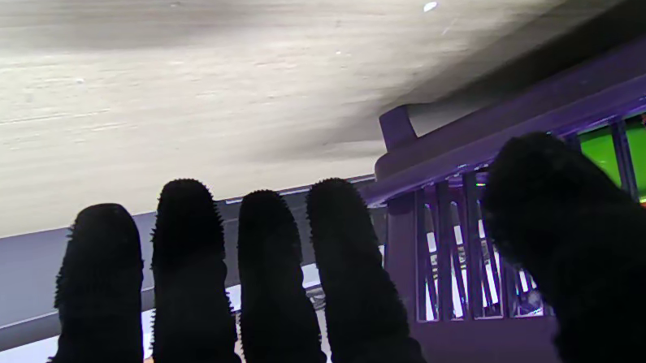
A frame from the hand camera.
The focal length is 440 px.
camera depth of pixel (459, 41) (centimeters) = 26.1
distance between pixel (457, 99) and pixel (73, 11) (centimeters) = 29.4
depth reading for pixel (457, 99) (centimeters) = 37.1
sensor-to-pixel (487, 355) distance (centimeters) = 24.8
